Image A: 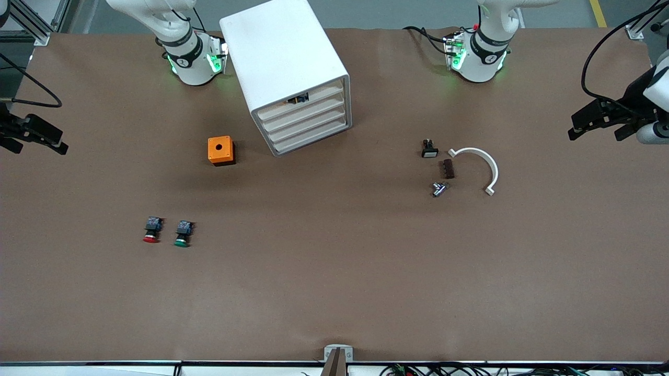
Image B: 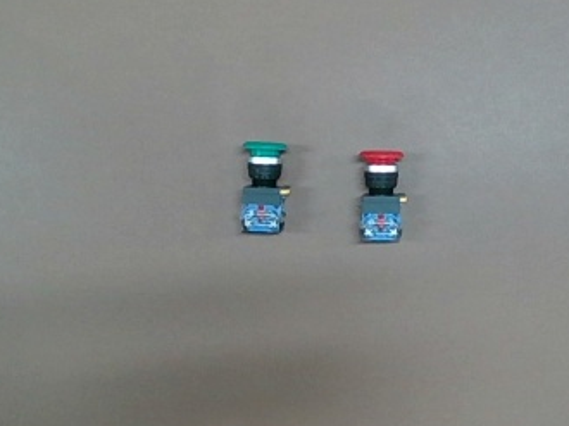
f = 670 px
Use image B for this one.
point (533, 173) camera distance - 0.57 metres
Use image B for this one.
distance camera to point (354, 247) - 0.59 metres
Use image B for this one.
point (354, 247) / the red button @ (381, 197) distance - 0.06 metres
